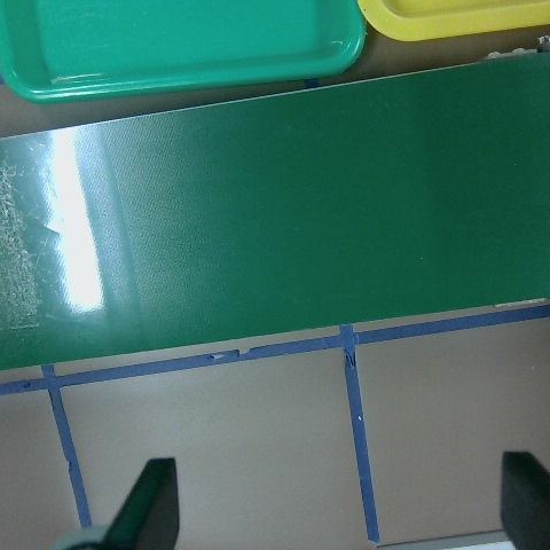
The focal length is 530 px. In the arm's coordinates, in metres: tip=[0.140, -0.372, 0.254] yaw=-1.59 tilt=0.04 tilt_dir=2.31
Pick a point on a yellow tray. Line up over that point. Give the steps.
Yellow tray: pixel (402, 20)
Where the gripper would land: (323, 322)
Error right in the image ≈ 0.056 m
Error up in the image ≈ 0.195 m
Image right, in the arm's axes = (cos(yaw), sin(yaw)) = (cos(-1.59), sin(-1.59)) = (-0.019, -1.000)
Image up, in the arm's axes = (-sin(yaw), cos(yaw)) = (1.000, -0.019)
Move = error right × image right + error up × image up = 0.056 × (-0.019, -1.000) + 0.195 × (1.000, -0.019) = (0.194, -0.060) m
Goal = tip + move = (0.140, -0.372) + (0.194, -0.060) = (0.334, -0.432) m
Length of the move = √(0.194² + (-0.060)²) = 0.203 m
Lined up to begin with (within 0.02 m)? 0.203 ≥ 0.02, so no
